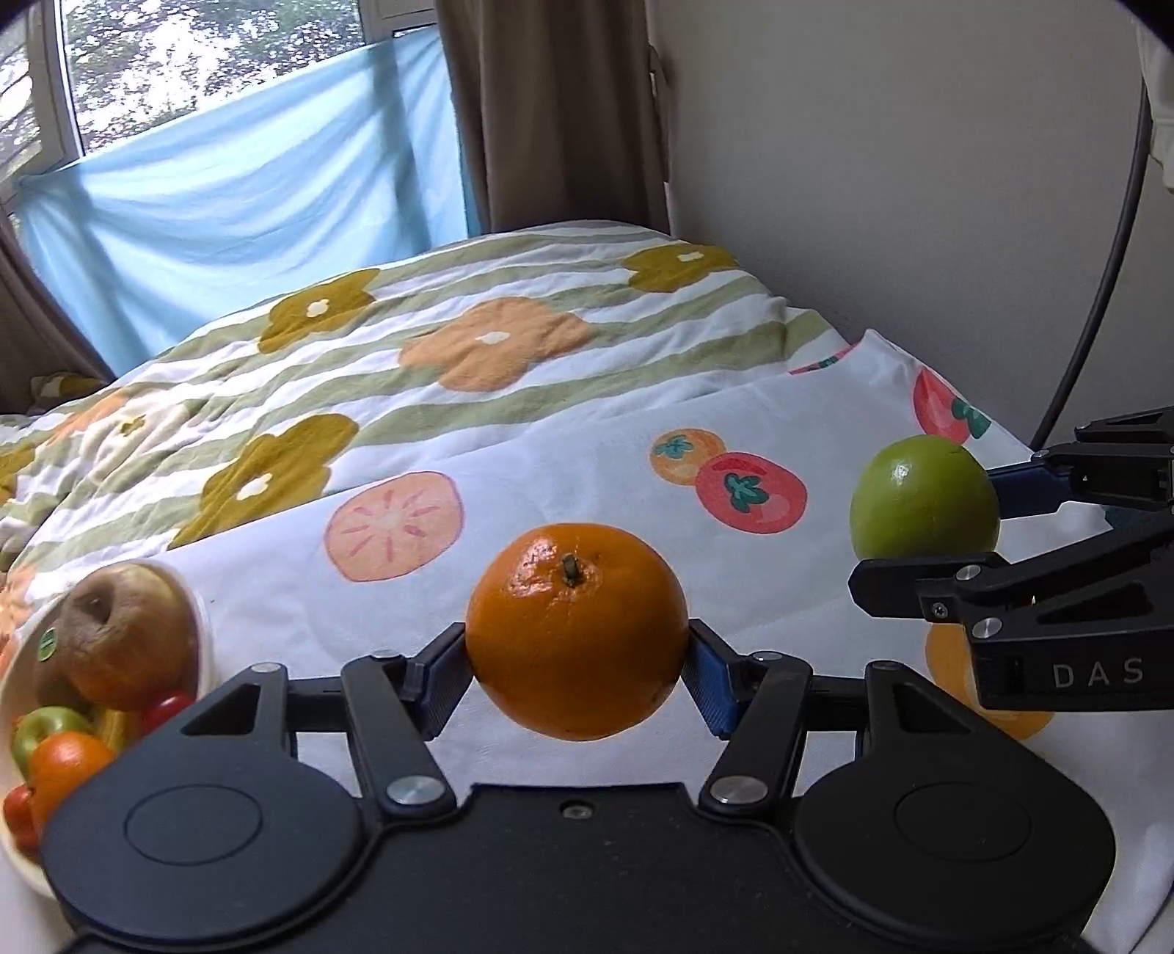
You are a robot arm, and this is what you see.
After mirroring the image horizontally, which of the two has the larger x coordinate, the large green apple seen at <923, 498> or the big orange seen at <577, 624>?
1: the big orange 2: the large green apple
1: the big orange
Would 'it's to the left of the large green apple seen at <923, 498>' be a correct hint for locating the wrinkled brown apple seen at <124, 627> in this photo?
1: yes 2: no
1: yes
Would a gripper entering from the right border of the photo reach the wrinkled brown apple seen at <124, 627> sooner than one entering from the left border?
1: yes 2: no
2: no
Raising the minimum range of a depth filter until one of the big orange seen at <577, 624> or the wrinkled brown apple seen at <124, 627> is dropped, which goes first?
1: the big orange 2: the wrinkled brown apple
1: the big orange
